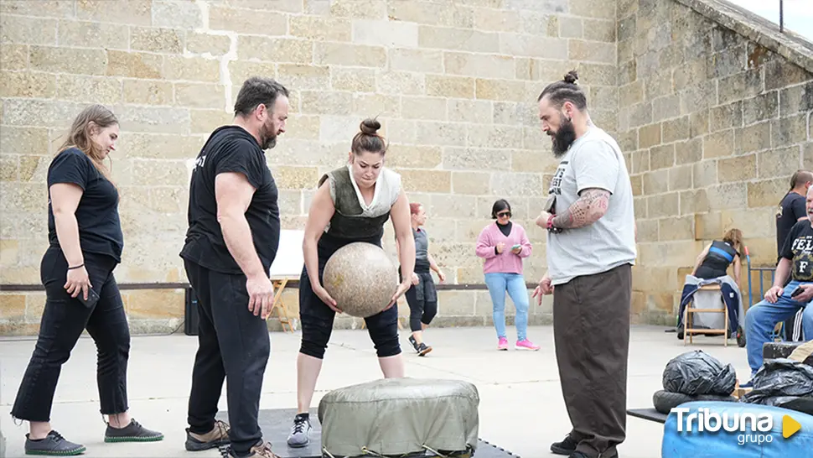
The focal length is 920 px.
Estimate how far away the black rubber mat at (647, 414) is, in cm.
541.8
